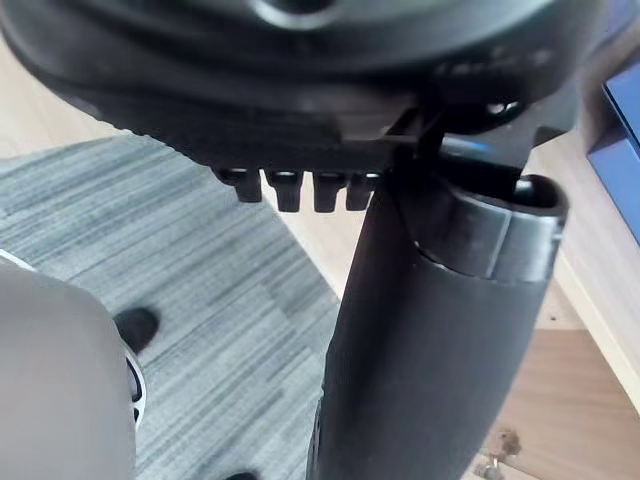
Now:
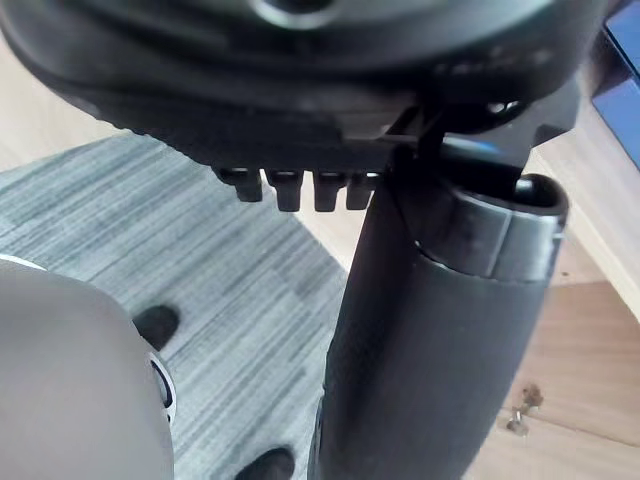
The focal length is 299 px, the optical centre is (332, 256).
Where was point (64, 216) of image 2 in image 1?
[57, 210]
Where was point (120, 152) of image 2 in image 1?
[124, 152]
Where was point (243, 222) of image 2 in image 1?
[238, 233]
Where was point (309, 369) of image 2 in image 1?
[287, 391]
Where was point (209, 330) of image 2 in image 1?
[188, 341]
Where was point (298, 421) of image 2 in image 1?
[269, 446]
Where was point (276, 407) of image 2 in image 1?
[248, 428]
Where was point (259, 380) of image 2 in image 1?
[234, 398]
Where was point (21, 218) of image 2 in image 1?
[14, 207]
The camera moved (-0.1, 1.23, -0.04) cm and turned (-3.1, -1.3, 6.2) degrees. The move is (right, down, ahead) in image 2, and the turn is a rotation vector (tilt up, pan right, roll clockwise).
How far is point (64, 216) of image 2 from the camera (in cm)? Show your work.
Match in image 1: (57, 210)
Lens distortion: small
Without the rotation = (57, 210) rotated by (3.1, 1.3, -6.2) degrees = (63, 224)
Parallax in y = 224 - 216 = 8 px, too small to triangulate
Depth ≈ 51.0 cm
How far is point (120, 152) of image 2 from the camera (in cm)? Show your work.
Match in image 1: (124, 152)
Lens distortion: small
Without the rotation = (124, 152) rotated by (3.1, 1.3, -6.2) degrees = (119, 158)
Parallax in y = 158 - 152 = 6 px, too small to triangulate
Depth ≈ 55.8 cm
